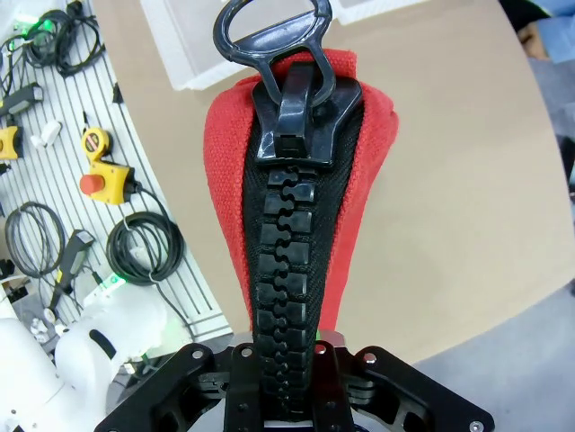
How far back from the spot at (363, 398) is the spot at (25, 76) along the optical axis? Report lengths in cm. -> 47.0cm
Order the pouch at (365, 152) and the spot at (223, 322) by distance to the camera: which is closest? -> the pouch at (365, 152)
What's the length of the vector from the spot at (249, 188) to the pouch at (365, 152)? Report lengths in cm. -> 3.3cm
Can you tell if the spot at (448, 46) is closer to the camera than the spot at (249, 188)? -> no
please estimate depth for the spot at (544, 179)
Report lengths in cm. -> 39.2cm
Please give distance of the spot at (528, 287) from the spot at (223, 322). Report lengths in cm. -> 58.0cm
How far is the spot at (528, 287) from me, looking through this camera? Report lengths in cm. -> 42.9cm
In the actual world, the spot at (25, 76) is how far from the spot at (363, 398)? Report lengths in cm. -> 93.0cm
